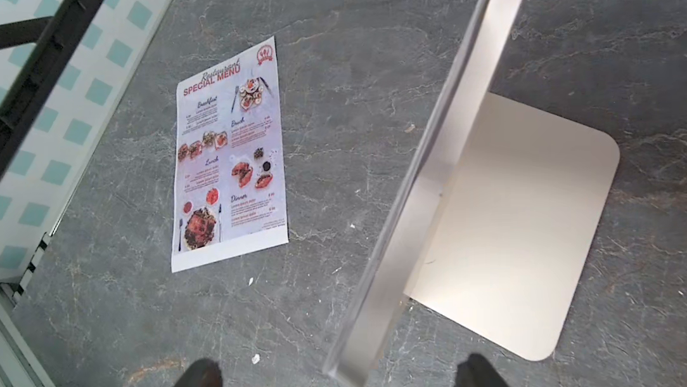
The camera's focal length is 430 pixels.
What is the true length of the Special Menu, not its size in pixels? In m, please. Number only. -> 0.206
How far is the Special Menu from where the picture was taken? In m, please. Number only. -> 0.442
